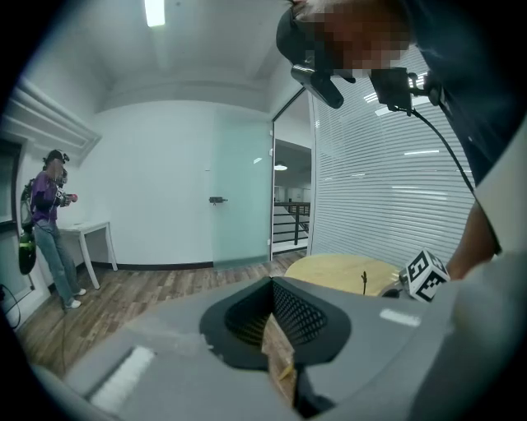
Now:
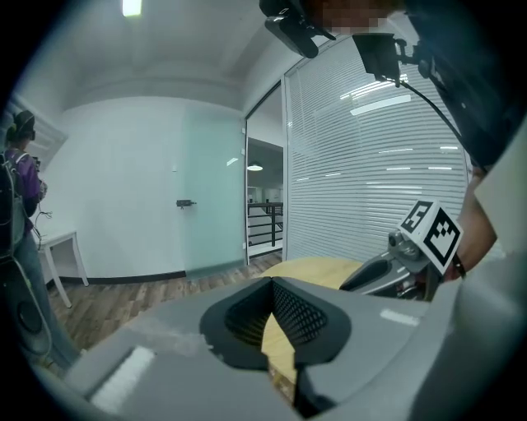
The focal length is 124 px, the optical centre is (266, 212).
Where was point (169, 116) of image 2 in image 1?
[200, 119]
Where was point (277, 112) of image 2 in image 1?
[304, 115]
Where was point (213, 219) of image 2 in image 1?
[242, 215]
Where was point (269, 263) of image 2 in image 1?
[291, 260]
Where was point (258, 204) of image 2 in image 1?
[281, 203]
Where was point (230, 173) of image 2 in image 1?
[257, 173]
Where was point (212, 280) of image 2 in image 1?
[237, 272]
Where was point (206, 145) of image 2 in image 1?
[236, 146]
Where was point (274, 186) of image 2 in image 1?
[298, 185]
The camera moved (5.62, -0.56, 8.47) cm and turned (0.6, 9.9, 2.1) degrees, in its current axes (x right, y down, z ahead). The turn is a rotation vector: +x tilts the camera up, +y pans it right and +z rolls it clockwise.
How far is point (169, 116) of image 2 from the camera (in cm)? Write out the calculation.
In image 1: (200, 119)
Lens distortion: too large to triangulate
Estimated depth ≈ 107.8 cm
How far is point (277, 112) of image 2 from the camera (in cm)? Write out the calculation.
In image 1: (304, 115)
Lens distortion: too large to triangulate
Estimated depth ≈ 197.0 cm
